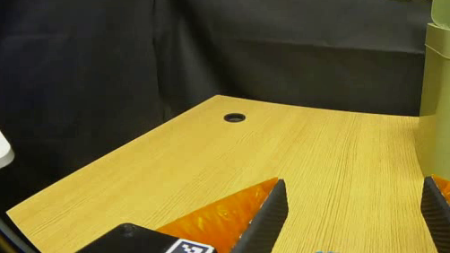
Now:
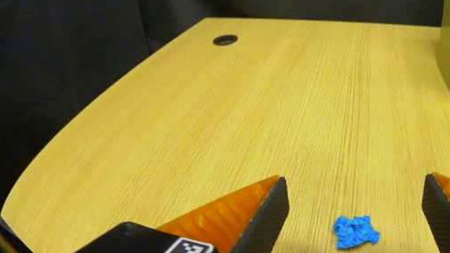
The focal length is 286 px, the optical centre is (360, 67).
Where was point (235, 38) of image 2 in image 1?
[243, 116]
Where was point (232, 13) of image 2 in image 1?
[241, 95]
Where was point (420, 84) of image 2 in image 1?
[398, 165]
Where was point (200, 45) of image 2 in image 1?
[212, 118]
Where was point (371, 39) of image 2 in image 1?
[361, 125]
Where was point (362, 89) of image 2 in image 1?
[348, 167]
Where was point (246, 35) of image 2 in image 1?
[252, 115]
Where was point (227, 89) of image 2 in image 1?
[235, 159]
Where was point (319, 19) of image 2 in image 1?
[317, 104]
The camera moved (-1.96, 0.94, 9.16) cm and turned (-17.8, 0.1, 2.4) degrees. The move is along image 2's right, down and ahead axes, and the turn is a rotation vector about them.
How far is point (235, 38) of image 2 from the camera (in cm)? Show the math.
Match in image 1: (243, 116)
Lens distortion: too large to triangulate
Estimated depth ≈ 54.0 cm
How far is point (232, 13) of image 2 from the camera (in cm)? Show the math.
Match in image 1: (241, 95)
Lens distortion: too large to triangulate
Estimated depth ≈ 65.2 cm
